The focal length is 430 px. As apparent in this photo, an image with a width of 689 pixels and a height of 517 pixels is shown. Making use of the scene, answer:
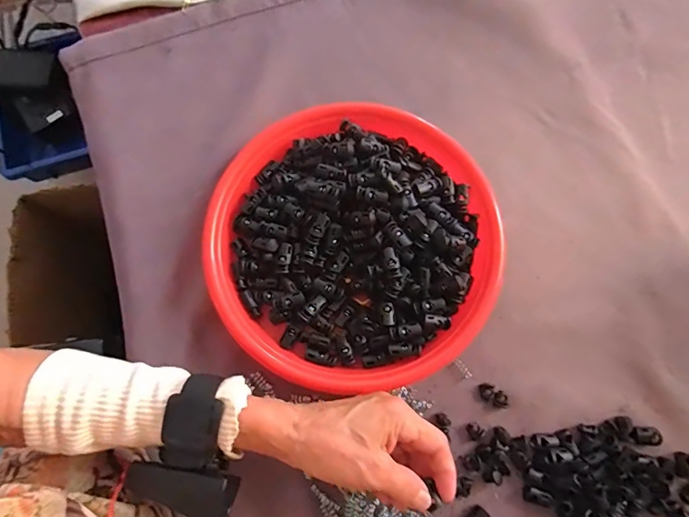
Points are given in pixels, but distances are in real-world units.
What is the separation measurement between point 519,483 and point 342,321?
0.195 metres

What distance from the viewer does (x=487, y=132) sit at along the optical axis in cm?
43.6

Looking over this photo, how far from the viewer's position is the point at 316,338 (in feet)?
1.218

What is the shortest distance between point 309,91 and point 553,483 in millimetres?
406

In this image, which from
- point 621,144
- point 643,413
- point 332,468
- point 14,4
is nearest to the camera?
point 332,468

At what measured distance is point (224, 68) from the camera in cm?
44.3

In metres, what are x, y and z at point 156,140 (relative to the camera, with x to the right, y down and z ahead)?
(-0.187, -0.117, 0.429)

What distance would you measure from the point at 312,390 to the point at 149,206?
236 millimetres

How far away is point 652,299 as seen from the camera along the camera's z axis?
373 millimetres

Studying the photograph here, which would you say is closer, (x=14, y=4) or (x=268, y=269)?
(x=268, y=269)

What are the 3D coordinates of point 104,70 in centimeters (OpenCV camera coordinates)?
(-24.9, -19.4, 44.8)

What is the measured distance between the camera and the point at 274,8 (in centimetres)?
46.7

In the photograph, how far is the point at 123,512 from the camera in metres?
0.298

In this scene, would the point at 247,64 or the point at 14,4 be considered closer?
the point at 247,64

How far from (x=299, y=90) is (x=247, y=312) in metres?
0.222

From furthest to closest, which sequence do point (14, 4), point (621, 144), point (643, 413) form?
point (14, 4)
point (621, 144)
point (643, 413)

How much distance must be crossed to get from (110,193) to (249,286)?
0.581 ft

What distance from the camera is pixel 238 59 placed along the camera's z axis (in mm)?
445

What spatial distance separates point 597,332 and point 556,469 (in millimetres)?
121

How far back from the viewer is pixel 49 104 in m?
0.742

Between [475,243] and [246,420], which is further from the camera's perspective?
[475,243]

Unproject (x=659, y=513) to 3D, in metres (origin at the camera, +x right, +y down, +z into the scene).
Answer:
(0.252, 0.205, 0.347)

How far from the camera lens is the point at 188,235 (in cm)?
41.0
